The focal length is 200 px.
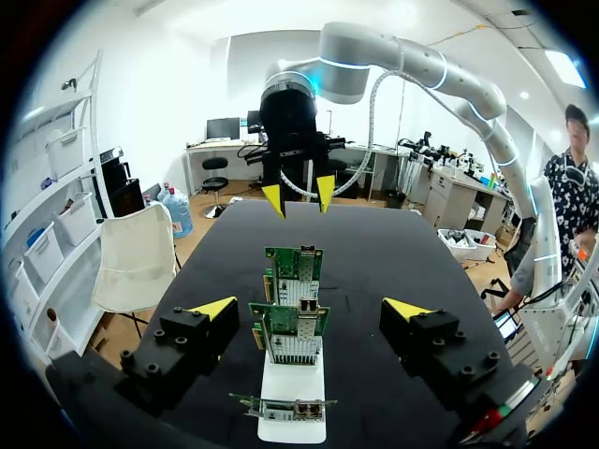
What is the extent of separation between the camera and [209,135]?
268.0cm

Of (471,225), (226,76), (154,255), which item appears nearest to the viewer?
(154,255)

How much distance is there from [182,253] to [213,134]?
7.075 ft

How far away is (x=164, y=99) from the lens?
1.519 meters

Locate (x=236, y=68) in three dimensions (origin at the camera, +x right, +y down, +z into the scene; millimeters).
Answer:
(-1131, -2510, 2164)

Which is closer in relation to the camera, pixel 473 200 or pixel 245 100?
pixel 473 200

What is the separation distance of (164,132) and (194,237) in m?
1.435

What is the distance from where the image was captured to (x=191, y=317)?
0.064 meters

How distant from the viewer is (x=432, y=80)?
0.254 metres

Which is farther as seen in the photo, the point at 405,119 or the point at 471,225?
the point at 405,119

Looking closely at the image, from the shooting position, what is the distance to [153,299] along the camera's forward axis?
2.364 ft

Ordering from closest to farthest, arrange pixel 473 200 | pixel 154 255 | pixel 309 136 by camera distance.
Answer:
pixel 309 136 < pixel 154 255 < pixel 473 200

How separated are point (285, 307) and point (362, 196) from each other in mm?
2776

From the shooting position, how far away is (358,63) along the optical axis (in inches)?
9.52

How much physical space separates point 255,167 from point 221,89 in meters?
1.520

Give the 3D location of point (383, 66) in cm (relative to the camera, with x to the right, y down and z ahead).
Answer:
(14.1, -30.7, 25.8)

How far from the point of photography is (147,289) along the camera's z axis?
29.68 inches

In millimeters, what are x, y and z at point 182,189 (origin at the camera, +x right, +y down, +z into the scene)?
(-1812, -566, 2364)

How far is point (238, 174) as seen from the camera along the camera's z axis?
301.8 centimetres

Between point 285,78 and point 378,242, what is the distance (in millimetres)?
431

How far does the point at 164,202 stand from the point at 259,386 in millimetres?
1933

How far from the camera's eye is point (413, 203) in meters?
2.446

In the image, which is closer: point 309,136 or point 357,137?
point 309,136
